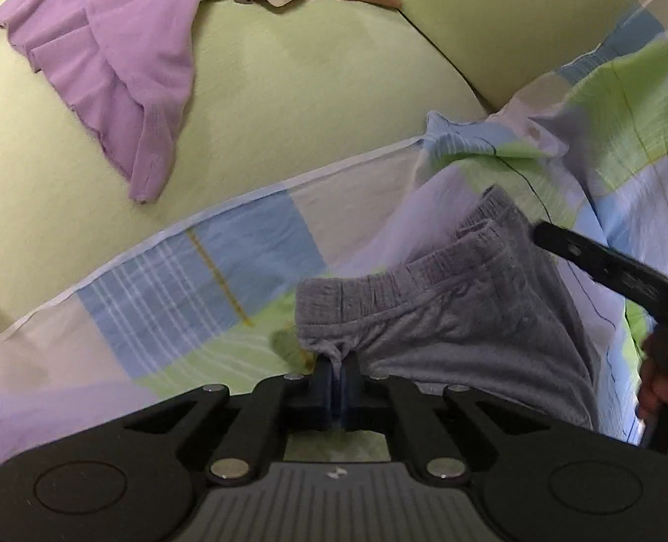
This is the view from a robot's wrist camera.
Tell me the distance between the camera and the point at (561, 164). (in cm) 35.9
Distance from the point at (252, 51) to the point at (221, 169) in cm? 11.7
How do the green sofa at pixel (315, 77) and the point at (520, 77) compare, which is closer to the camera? green sofa at pixel (315, 77)
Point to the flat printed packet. Not in view.
